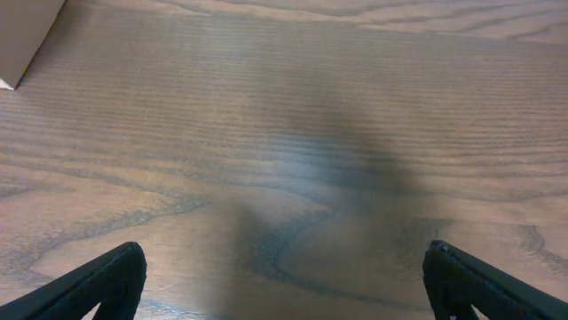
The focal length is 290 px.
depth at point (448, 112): 22.8 centimeters.
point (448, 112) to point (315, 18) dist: 14.6 centimeters.
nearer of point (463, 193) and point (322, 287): Point (322, 287).
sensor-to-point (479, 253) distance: 17.8 centimeters.
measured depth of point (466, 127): 22.2 centimeters.
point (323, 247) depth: 17.6 centimeters.
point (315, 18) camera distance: 27.2 centimeters.
